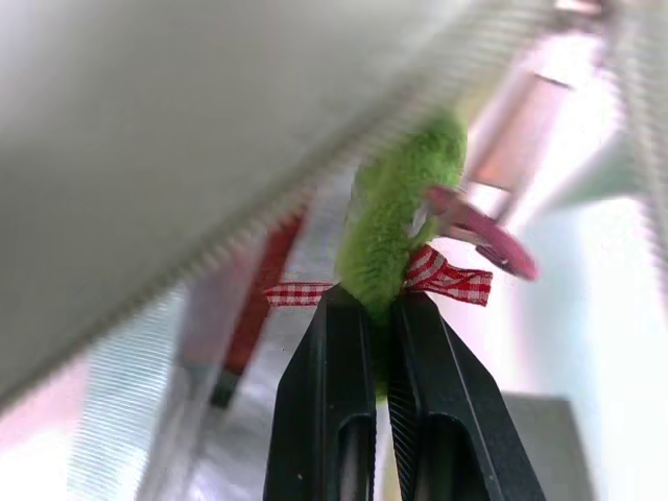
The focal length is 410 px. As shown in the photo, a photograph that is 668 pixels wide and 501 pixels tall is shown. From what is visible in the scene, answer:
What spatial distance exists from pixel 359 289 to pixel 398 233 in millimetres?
13

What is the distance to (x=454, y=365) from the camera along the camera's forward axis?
6.7 centimetres

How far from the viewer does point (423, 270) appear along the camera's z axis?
3.08 inches

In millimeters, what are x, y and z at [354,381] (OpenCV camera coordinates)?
(4, 20, 64)

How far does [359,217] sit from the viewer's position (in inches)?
3.12

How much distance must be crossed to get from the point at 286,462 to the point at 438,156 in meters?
0.058

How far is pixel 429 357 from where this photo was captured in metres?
0.068

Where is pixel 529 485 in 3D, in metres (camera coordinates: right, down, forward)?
(0.027, 0.031, 0.054)

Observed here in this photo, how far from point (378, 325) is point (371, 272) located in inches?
0.40

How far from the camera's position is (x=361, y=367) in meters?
0.066

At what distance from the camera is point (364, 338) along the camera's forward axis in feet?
0.229

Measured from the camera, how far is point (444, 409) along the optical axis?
62 mm

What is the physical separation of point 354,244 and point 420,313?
17 mm

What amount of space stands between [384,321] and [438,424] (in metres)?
0.021

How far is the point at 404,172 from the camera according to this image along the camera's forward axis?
0.077 meters

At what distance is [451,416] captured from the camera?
0.061 meters

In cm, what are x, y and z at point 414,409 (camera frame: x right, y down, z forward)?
(1.3, 2.5, 6.4)
